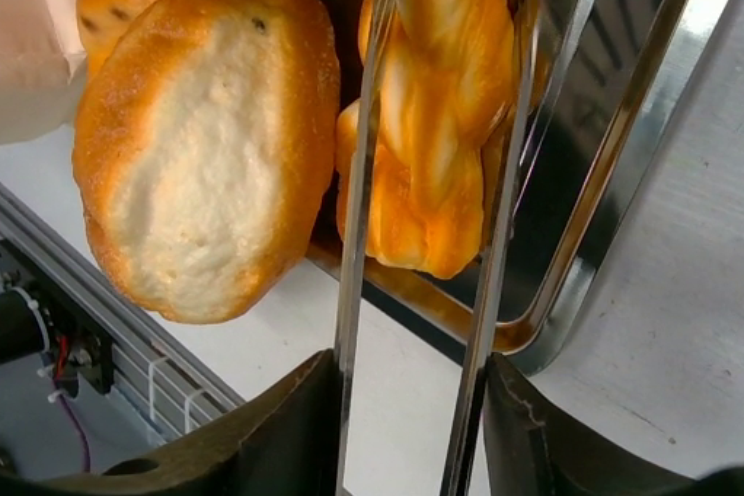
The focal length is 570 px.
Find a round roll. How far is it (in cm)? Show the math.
Position in the image: (207, 147)
Edge pixels: (76, 130), (333, 155)
Size in the image = sqrt((333 - 76)^2 + (155 - 130)^2) = 258 px
True size: about 9.0 cm
Depth = focal length * true size / size in the image = 570 * 9.0 / 258 = 19.9 cm
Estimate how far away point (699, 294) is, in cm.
18.4
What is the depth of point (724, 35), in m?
0.16
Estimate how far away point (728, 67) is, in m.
0.16
